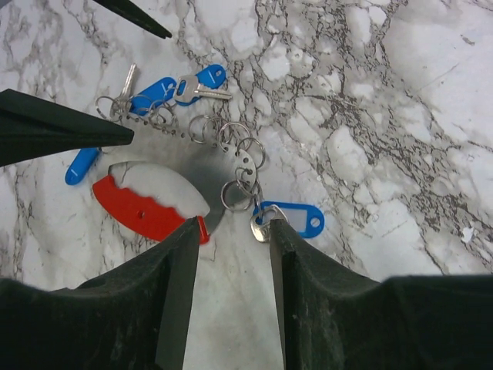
Q: What is the depth value of the silver key at pixel (194, 89)? Reply in plain English.
A: Close to 25.1 cm.
Q: In which direction and by how much should the end effector translate sideways to align with the silver key at pixel (194, 89)? Reply in plain English.
A: 3.5 cm to the left or so.
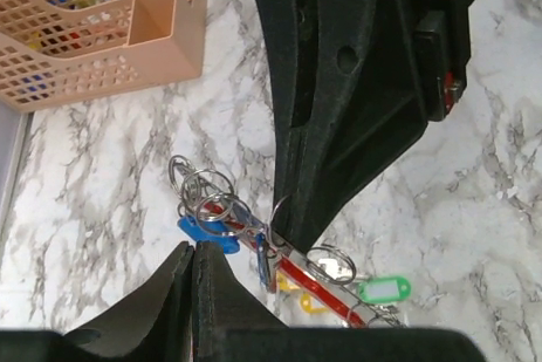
Q: What is the depth value of the green key? Reply in plain English.
A: Close to 44.1 cm.
Q: In which direction and by how much should the end effector translate sideways to align with the green key? Reply in plain English.
A: 17.4 cm to the right or so.
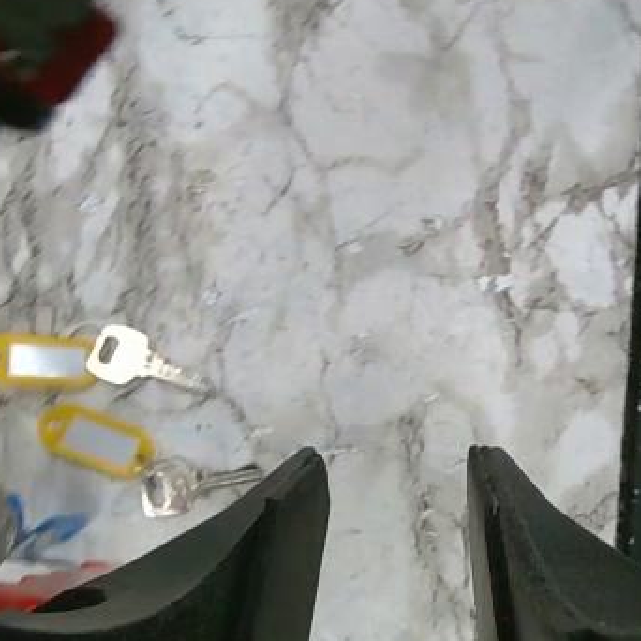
Q: What is the depth value of the yellow tag at pixel (81, 435)? Reply in plain English.
A: Close to 31.6 cm.
Q: In which direction and by how much should the end effector translate sideways to align with the yellow tag at pixel (81, 435)? Reply in plain English.
A: 14.3 cm to the left or so.
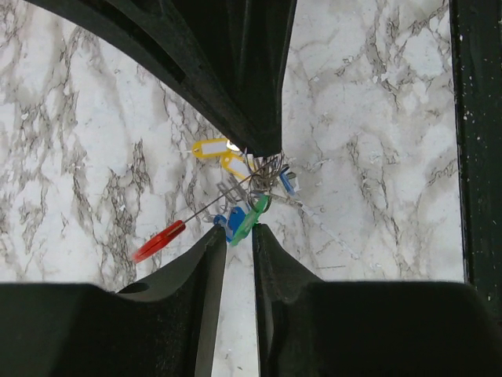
Q: What is the depth value of the yellow tag at pixel (209, 148)? Reply in plain English.
A: Close to 37.3 cm.
Q: In which direction and by how much should the end effector translate sideways to align with the yellow tag at pixel (209, 148)? Reply in plain English.
A: 4.4 cm to the left or so.
